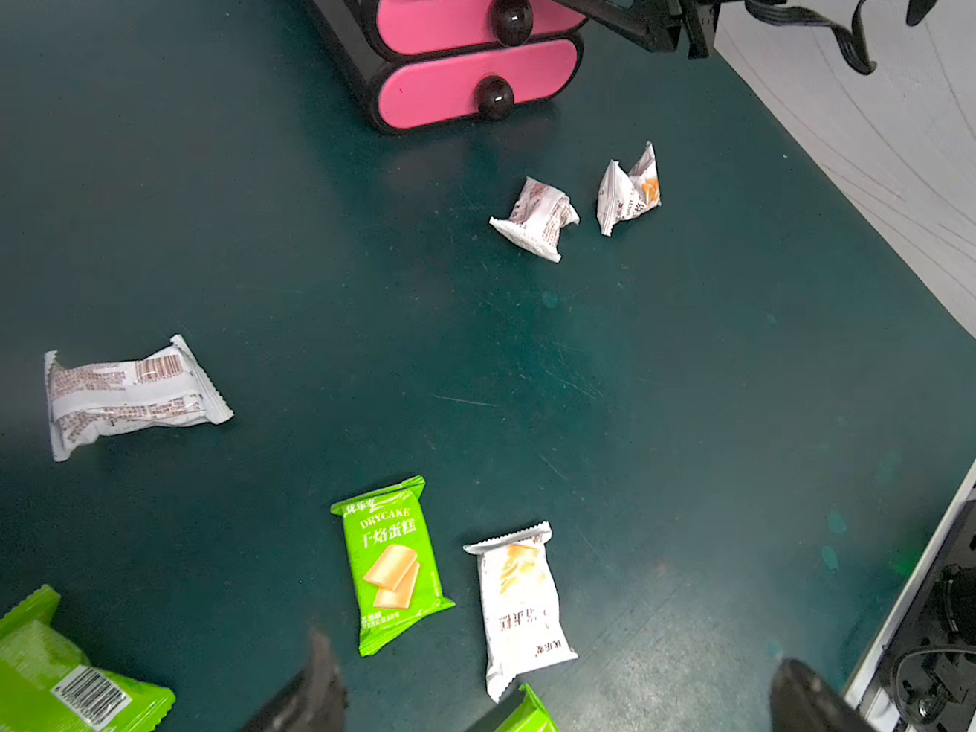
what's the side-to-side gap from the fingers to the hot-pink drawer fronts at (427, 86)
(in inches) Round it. Left 4 in.
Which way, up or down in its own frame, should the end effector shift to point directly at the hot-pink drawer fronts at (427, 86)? Up.
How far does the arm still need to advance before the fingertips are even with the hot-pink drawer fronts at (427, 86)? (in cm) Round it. 36 cm.
